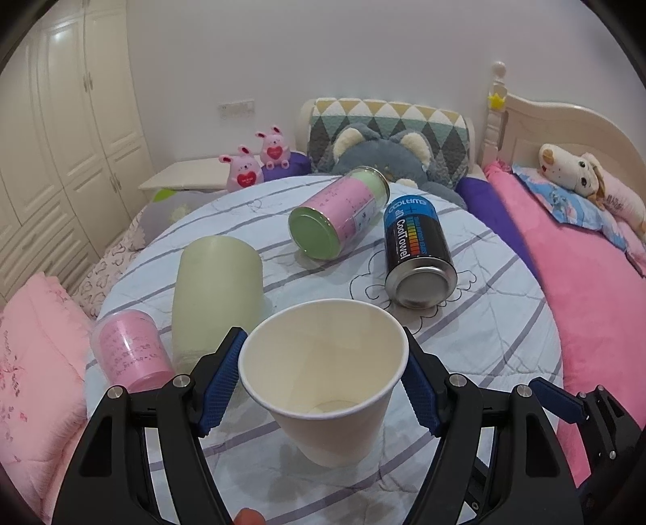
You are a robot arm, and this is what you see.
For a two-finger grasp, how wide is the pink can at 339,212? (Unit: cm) 6cm
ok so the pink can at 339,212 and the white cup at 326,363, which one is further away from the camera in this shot the pink can
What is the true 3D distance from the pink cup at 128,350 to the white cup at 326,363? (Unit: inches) 6in
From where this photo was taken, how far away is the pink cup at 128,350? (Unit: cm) 13cm
